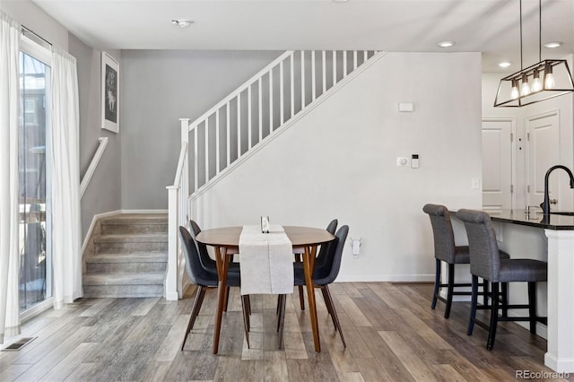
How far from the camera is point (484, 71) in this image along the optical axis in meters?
5.89

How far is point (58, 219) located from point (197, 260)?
1734 millimetres

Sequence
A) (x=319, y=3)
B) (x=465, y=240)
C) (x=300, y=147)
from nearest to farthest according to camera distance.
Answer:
1. (x=319, y=3)
2. (x=465, y=240)
3. (x=300, y=147)

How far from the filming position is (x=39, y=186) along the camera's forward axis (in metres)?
3.79

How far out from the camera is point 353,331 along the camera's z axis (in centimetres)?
329

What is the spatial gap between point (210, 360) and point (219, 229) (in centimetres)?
123

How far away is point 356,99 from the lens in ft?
16.5

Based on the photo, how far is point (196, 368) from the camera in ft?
8.53

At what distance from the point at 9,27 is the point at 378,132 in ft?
12.2

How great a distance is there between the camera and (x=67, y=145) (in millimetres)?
4012

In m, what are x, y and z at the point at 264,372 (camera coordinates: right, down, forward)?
(-0.14, 1.10, 2.55)

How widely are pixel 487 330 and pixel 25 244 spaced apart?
3.75 meters

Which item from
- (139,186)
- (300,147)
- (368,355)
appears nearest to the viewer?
(368,355)

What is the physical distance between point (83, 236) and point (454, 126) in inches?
174

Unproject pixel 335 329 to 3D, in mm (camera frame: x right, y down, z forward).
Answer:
(381, 1081, 3295)

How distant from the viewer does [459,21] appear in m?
4.00

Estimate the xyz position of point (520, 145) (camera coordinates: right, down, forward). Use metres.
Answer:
(3.31, -0.64, 5.98)

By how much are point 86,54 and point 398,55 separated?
141 inches

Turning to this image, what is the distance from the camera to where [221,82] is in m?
6.01

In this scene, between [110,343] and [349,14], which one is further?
[349,14]

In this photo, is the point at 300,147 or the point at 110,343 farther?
the point at 300,147

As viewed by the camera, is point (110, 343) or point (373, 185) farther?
point (373, 185)

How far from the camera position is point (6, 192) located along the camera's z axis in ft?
9.76
